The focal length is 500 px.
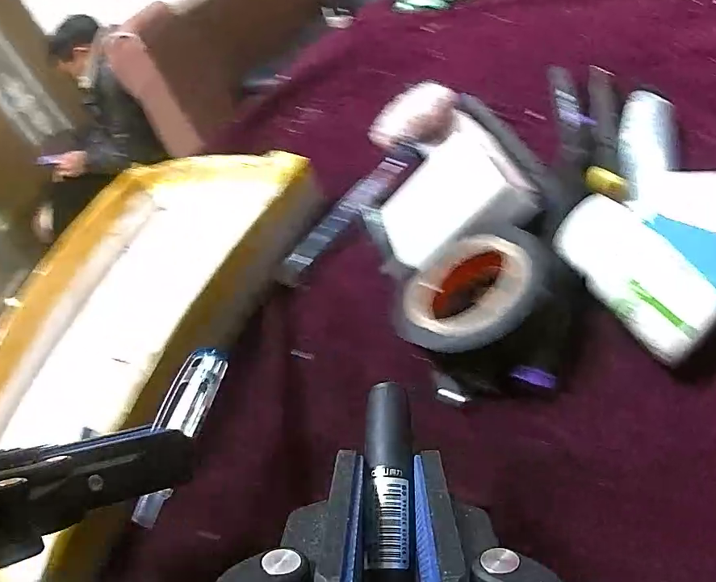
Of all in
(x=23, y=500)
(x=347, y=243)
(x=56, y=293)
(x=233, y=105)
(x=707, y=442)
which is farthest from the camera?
(x=233, y=105)

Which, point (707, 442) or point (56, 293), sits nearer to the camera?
point (707, 442)

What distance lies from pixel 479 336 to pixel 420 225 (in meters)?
0.076

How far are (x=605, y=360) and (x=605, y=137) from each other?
0.123 metres

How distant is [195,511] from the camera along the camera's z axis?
7.72 inches

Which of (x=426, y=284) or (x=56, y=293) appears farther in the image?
(x=56, y=293)

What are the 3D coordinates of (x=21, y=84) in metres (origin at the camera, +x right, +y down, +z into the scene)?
(-2.159, -1.392, 2.476)

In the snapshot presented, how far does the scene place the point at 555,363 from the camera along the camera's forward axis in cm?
17.1

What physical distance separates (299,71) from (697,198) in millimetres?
450

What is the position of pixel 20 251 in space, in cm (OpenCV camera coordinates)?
(-211.5, -30.8, 261.1)

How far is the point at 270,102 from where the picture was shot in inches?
18.88

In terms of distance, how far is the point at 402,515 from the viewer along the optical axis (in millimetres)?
103

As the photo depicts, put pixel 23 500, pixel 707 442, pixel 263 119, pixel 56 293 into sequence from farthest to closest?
pixel 263 119 → pixel 56 293 → pixel 707 442 → pixel 23 500

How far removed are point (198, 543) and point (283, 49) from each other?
1.642 metres

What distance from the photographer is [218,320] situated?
24.6 cm

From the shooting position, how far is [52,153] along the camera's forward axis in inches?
108.16

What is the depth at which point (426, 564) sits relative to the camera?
3.07 inches

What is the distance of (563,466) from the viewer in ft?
0.495

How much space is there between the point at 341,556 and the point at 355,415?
125 mm

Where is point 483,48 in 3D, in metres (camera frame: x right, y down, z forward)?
(0.110, -0.223, 0.406)

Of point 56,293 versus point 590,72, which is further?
point 56,293

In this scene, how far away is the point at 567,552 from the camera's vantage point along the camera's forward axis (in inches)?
5.14

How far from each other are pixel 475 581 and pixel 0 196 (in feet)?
11.023
